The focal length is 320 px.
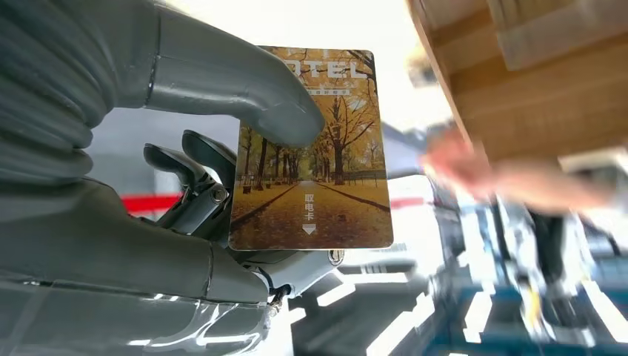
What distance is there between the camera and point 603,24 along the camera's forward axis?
0.11 m

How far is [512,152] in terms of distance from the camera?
0.25 meters

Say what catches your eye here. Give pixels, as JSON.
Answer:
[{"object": "room key card", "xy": [310, 156]}]

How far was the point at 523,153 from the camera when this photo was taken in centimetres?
24.7

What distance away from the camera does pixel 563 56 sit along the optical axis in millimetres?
187

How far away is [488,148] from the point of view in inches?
9.79
